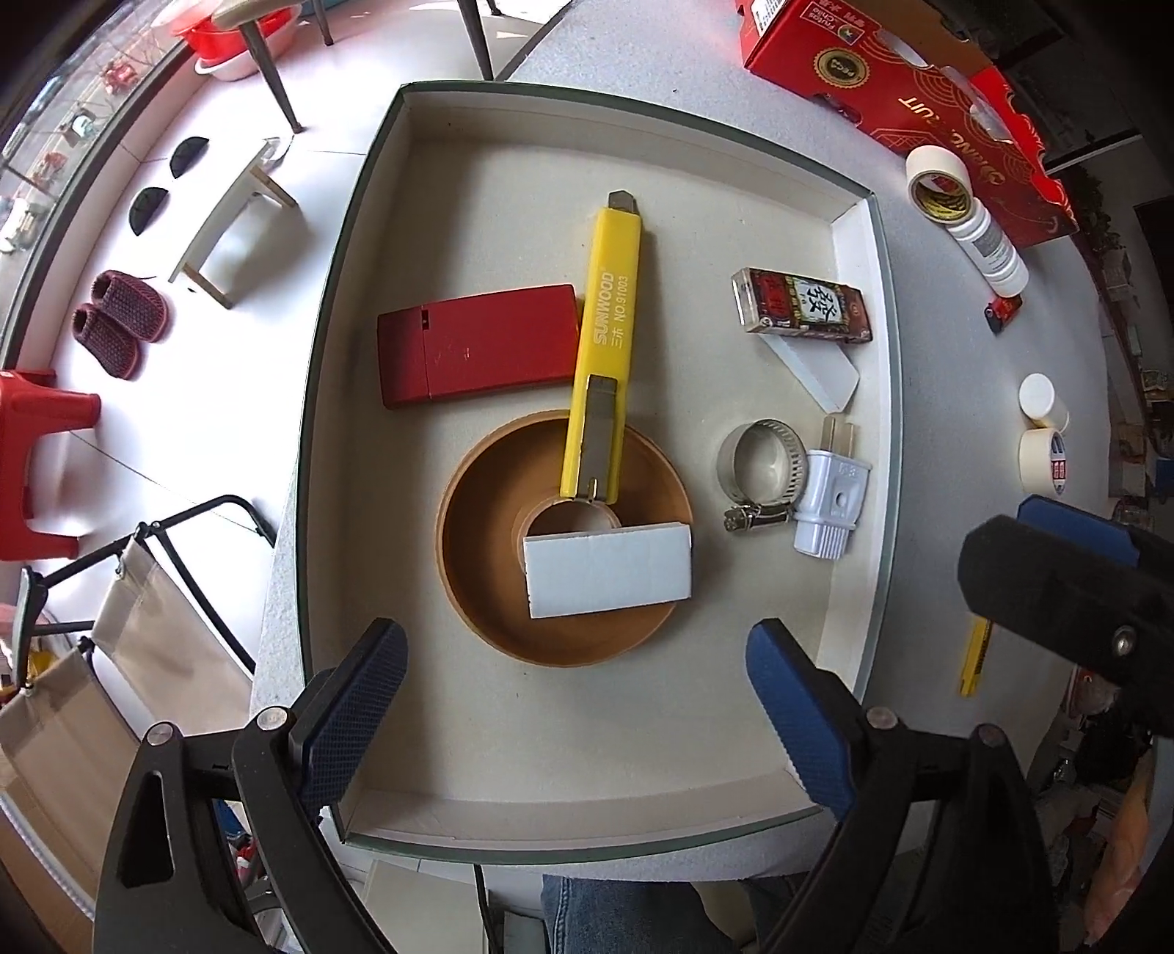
Ignore everything else; how wide is the yellow utility knife near <609, 310>? Measure in mm. Tell me briefly. Around 17 mm, I'd say.
What distance is the yellow utility knife near <609, 310> from the camera at? Measure in mm. Tell me briefly. It's about 137 mm away.
